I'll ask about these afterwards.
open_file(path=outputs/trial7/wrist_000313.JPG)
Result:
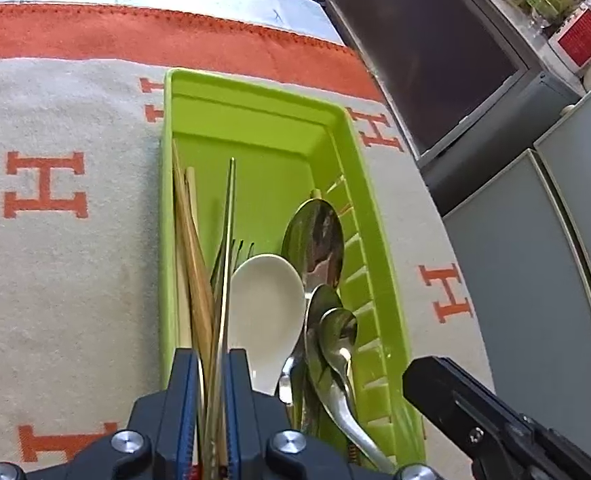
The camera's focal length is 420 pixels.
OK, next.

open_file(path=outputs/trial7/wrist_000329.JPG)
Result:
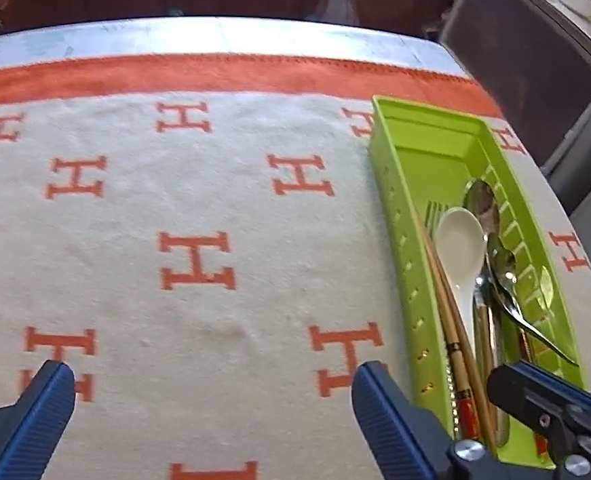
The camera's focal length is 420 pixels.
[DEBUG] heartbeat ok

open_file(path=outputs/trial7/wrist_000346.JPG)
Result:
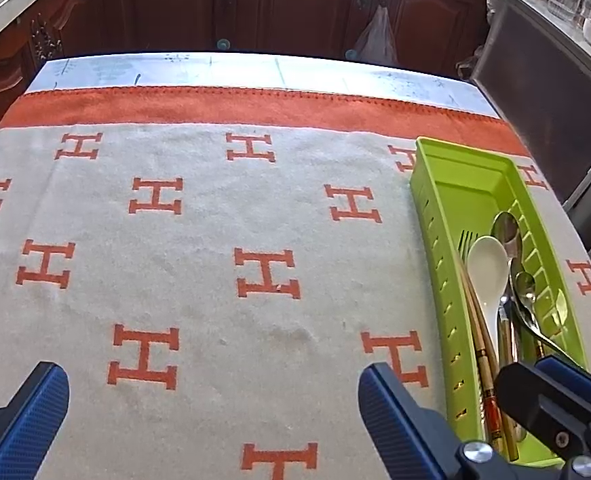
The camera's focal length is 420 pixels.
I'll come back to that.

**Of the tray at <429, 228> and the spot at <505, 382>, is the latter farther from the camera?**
No

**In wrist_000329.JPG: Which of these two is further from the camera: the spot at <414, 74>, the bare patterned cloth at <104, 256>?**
The spot at <414, 74>

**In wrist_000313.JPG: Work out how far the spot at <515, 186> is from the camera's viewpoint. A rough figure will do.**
605 millimetres

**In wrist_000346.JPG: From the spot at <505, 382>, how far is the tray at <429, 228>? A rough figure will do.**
227 millimetres

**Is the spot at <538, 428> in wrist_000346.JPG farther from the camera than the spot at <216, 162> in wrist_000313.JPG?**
No

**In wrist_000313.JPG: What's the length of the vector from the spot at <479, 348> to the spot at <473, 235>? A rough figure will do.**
428 millimetres

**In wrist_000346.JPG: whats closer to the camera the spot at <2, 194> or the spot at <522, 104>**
The spot at <2, 194>

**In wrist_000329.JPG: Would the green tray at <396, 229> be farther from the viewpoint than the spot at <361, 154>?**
No

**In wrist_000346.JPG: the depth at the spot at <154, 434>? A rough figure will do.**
224 millimetres

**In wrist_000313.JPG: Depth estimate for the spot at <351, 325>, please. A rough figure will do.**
220 millimetres

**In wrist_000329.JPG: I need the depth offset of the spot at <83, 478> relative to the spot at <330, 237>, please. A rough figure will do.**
-124 millimetres

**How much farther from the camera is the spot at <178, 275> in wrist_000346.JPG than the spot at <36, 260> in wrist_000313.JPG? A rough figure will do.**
127 millimetres

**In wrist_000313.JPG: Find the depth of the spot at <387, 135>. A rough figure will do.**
357 millimetres

